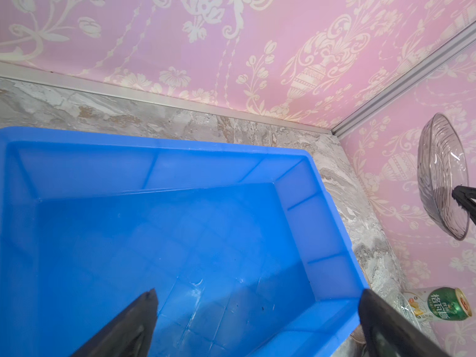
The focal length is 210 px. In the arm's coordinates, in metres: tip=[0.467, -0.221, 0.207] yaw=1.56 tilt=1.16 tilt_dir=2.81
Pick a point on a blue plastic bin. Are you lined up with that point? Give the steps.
Blue plastic bin: pixel (104, 217)
Where the gripper would land if it went straight down: (153, 320)
Offset right in the image ~ -0.074 m
Offset up in the image ~ 0.089 m
Image right, in the arm's axes = (cos(yaw), sin(yaw)) = (cos(1.56), sin(1.56)) = (0.011, 1.000)
Image up, in the arm's axes = (-sin(yaw), cos(yaw)) = (-1.000, 0.011)
Move = offset right * image right + offset up * image up = -0.074 * (0.011, 1.000) + 0.089 * (-1.000, 0.011) = (-0.090, -0.073) m
Goal = tip + move = (0.467, -0.221) + (-0.090, -0.073) = (0.377, -0.294) m
Length of the move = sqrt((-0.090)**2 + (-0.073)**2) = 0.116 m
Lined up (within 0.02 m)? 0.116 >= 0.02, so no
